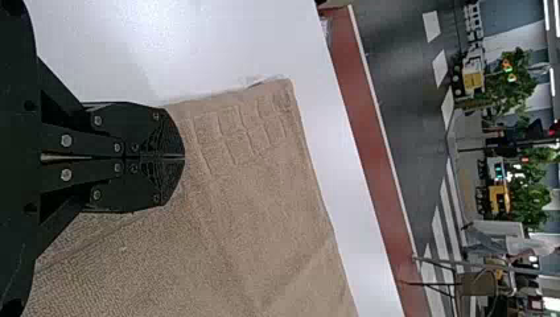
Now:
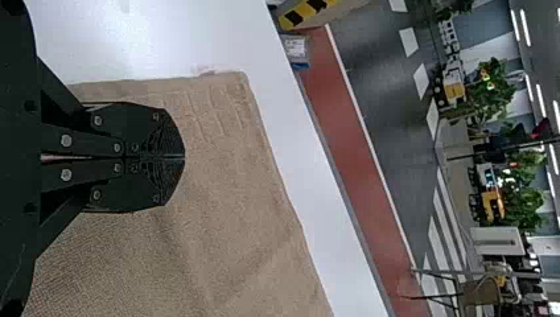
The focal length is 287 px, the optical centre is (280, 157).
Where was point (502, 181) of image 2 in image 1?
[511, 176]
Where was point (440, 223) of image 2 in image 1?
[444, 214]
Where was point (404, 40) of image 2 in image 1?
[427, 24]
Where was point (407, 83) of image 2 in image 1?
[425, 70]
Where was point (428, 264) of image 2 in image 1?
[429, 253]
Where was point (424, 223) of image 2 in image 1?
[429, 213]
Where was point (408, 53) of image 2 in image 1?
[430, 38]
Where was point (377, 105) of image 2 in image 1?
[393, 91]
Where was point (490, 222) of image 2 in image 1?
[494, 216]
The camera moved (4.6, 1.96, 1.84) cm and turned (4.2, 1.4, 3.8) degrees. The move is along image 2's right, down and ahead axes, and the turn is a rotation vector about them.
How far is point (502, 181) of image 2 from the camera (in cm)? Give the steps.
Same point in image 1: (511, 176)
Lens distortion: small
Corrected for the turn = (511, 176) rotated by (-4.2, -1.4, -3.8) degrees = (502, 182)
Shift in y = 182 - 181 = 1 px, too small to triangulate
Estimated depth ≈ 938.4 cm
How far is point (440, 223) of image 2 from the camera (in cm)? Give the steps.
Same point in image 1: (444, 214)
Lens distortion: small
Corrected for the turn = (444, 214) rotated by (-4.2, -1.4, -3.8) degrees = (441, 224)
Shift in x = 441 - 440 = 1 px, too small to triangulate
Estimated depth ≈ 496.1 cm
